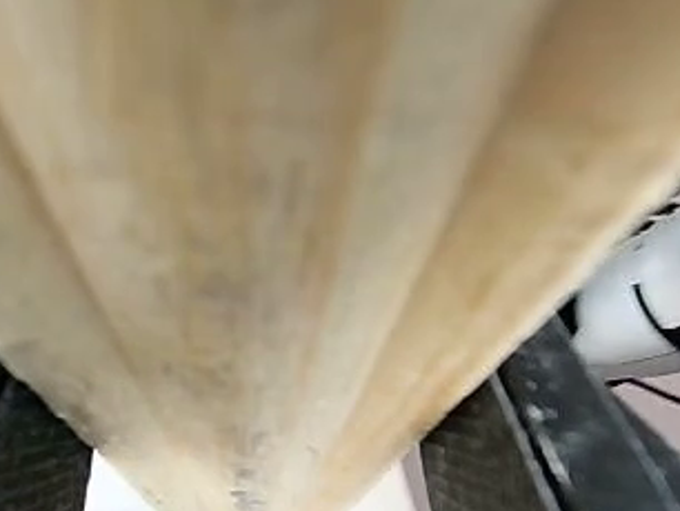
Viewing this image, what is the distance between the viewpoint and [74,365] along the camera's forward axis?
0.06 meters

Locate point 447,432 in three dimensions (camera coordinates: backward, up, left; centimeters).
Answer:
(-7.6, -1.9, -1.1)

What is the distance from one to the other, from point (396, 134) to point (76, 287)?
27 mm

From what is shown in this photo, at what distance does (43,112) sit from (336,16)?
0.02 meters

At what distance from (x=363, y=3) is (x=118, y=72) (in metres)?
0.01

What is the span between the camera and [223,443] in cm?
6.9

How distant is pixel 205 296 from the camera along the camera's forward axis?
0.170 feet

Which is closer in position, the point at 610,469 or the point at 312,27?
the point at 312,27

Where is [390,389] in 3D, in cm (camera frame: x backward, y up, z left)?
(-6.5, -1.3, -0.4)

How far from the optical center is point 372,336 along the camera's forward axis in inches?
2.28

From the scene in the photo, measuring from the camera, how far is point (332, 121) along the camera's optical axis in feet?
0.13

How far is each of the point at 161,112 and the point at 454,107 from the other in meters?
0.02

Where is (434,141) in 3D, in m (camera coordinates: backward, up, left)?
(-0.044, 0.007, -0.006)

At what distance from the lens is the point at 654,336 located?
360mm

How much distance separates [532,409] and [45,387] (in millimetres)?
45

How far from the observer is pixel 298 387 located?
2.41 inches

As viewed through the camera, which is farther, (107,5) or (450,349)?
(450,349)

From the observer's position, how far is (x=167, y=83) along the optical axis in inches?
1.48

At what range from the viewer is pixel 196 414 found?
64 mm
